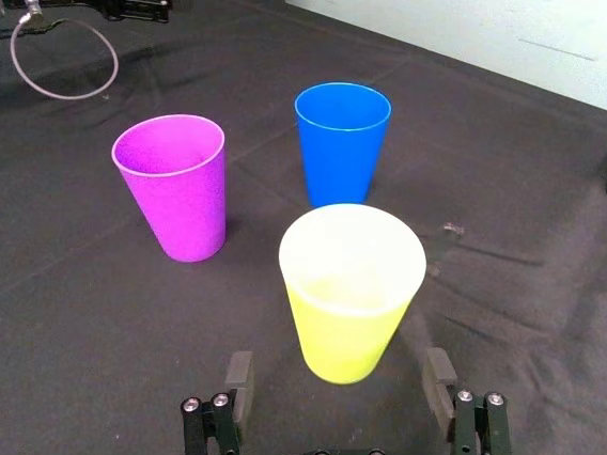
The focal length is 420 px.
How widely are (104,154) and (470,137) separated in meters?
0.34

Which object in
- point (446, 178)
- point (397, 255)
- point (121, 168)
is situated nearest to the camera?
point (397, 255)

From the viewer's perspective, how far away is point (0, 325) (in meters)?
0.25

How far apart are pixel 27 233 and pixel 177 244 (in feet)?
0.41

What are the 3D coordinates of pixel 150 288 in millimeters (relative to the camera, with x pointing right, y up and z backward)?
(-98, -39, -271)

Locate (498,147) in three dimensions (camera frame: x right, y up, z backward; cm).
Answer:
(18.2, 7.4, -38.8)

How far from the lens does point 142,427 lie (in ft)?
0.69

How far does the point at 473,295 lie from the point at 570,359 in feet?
0.21

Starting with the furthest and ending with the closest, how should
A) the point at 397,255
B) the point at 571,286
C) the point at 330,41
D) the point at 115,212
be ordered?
the point at 330,41 > the point at 115,212 > the point at 571,286 > the point at 397,255

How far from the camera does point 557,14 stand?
0.65 metres

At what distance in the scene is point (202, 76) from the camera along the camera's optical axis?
0.49 metres

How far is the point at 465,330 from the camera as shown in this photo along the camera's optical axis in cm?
25.0

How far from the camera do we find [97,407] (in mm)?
217

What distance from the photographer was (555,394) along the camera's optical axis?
222 mm

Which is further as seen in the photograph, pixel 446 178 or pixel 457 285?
pixel 446 178

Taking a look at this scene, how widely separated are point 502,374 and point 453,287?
6.1cm

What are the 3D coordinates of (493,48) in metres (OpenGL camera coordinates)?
(0.340, 0.321, -0.743)

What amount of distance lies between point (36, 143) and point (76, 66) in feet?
0.53

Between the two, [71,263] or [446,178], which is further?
[446,178]

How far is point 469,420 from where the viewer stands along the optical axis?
141 millimetres

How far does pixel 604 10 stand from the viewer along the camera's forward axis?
603 mm

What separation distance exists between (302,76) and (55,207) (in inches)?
11.71

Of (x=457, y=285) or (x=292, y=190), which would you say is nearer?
(x=457, y=285)
